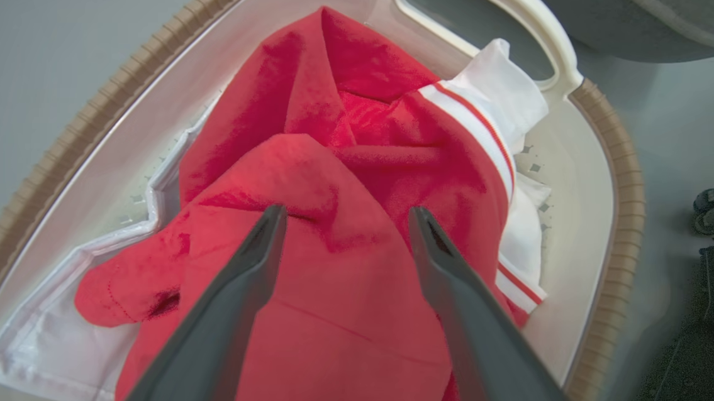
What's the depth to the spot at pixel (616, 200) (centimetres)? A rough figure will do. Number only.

15

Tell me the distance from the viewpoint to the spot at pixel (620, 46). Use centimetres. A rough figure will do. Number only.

27

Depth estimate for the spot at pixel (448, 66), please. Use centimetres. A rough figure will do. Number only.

17

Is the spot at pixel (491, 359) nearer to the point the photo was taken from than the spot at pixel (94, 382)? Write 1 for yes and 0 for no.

1

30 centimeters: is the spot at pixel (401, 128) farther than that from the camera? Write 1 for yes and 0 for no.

0

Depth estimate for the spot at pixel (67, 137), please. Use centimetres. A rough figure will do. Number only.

12

